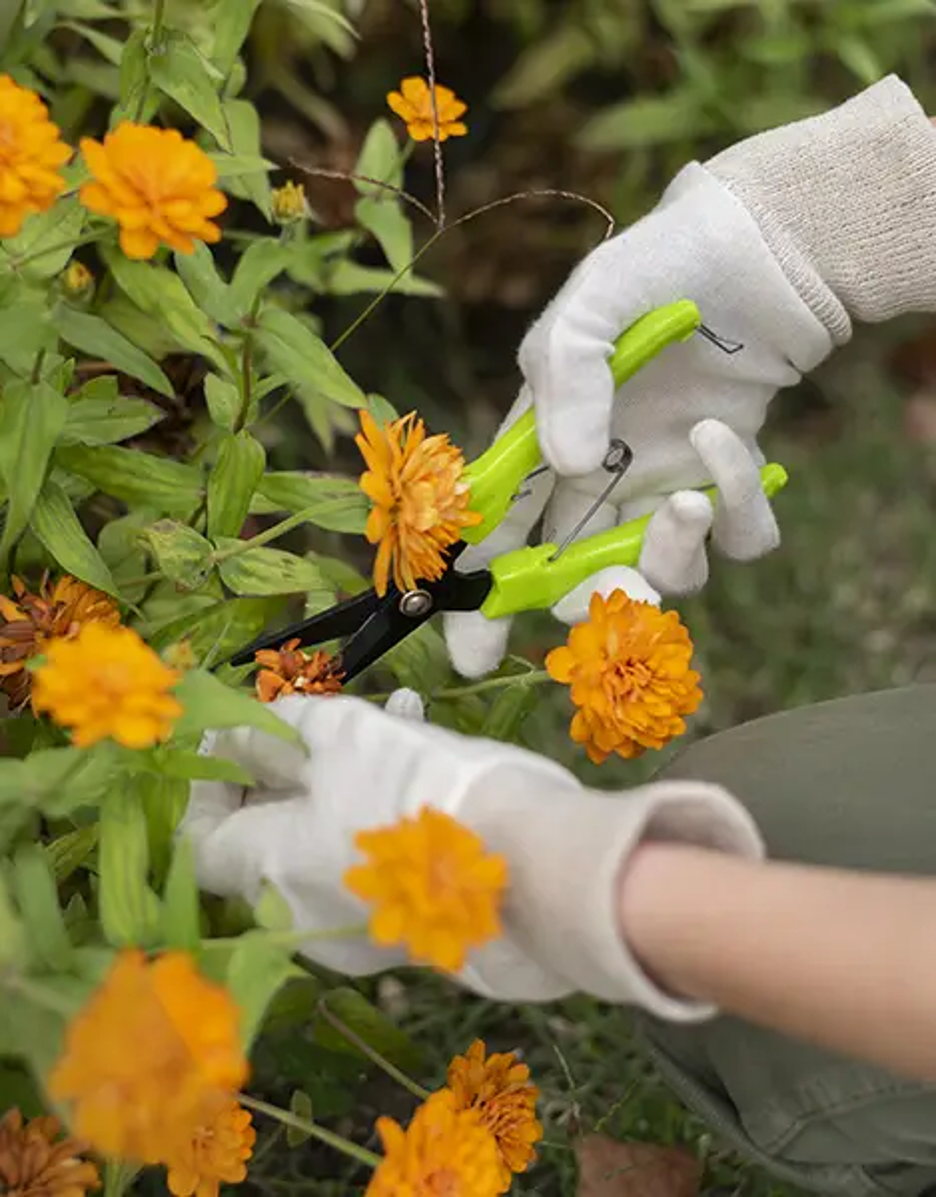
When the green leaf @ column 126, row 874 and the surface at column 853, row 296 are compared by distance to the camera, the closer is the green leaf @ column 126, row 874.
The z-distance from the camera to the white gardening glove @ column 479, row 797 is 669 mm.
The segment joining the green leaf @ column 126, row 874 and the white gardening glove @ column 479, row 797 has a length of 117 mm.
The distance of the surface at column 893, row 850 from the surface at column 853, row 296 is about 243 mm.
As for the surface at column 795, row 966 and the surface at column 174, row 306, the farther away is the surface at column 174, row 306.
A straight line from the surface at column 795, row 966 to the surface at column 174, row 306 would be 367 mm long.
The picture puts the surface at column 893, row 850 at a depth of 777 mm.
